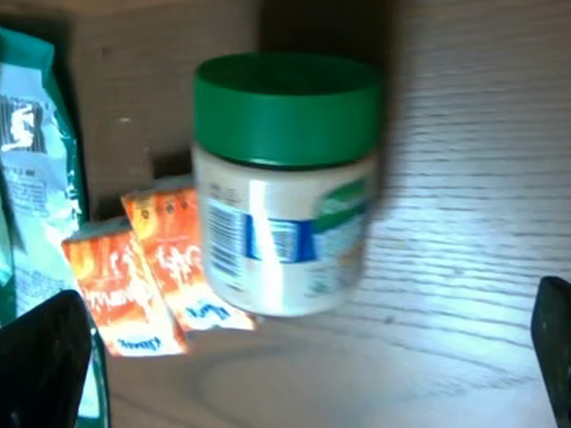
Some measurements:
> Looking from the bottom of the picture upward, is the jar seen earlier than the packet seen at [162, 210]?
no
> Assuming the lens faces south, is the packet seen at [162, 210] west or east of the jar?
east
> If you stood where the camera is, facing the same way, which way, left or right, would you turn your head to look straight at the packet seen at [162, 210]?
left
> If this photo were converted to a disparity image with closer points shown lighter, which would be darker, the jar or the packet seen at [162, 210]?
the packet
